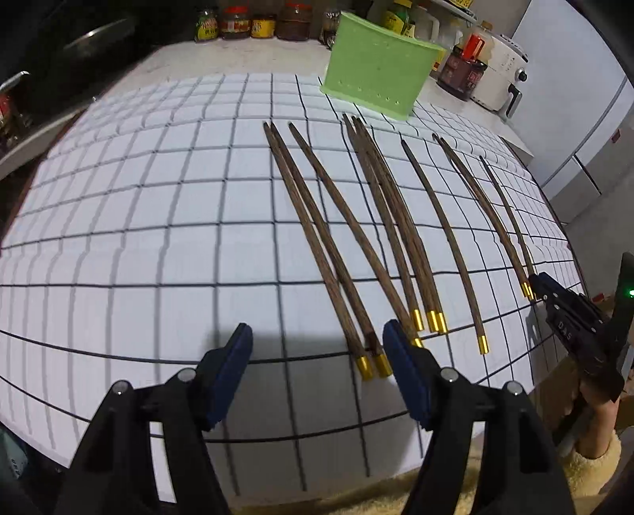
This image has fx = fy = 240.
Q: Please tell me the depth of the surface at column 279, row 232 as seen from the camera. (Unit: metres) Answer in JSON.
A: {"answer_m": 0.171}
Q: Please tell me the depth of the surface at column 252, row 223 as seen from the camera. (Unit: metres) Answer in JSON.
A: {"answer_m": 0.170}
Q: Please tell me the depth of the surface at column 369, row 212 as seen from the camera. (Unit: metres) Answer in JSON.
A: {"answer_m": 0.198}
